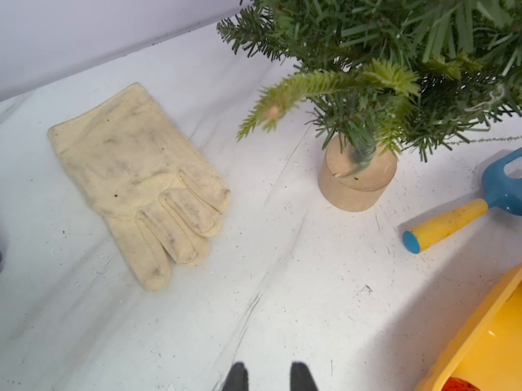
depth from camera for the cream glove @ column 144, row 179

366 mm

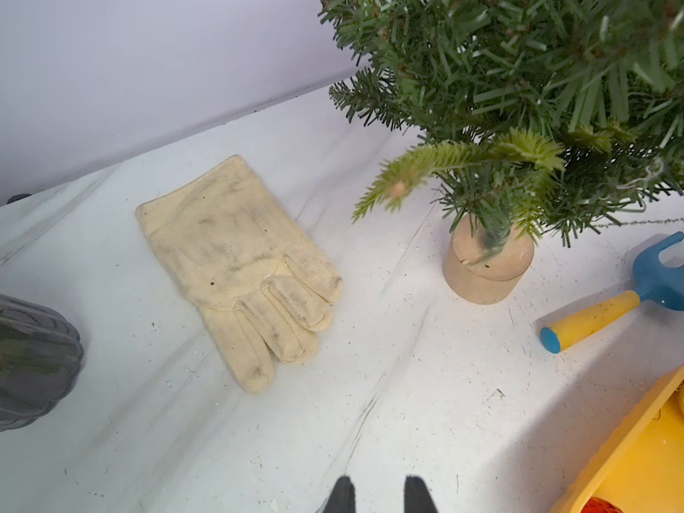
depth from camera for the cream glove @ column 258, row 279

363 mm

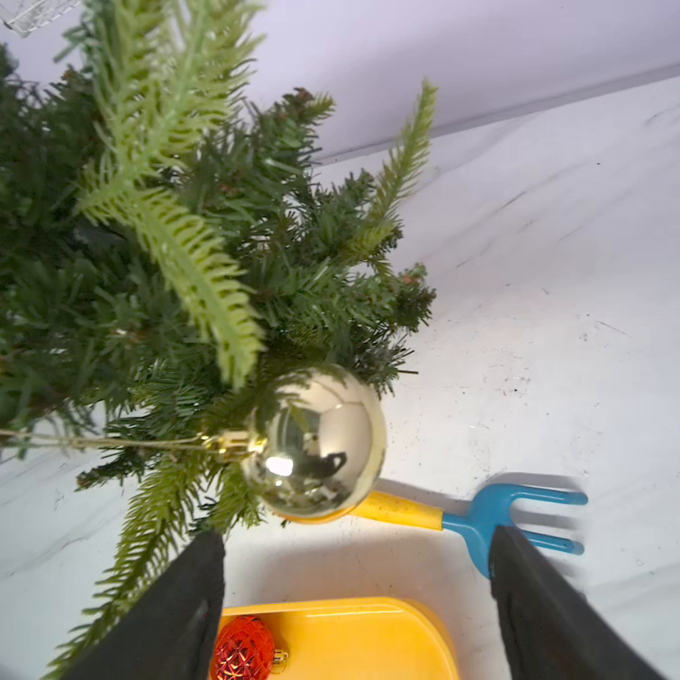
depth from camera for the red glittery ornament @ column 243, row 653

346 mm

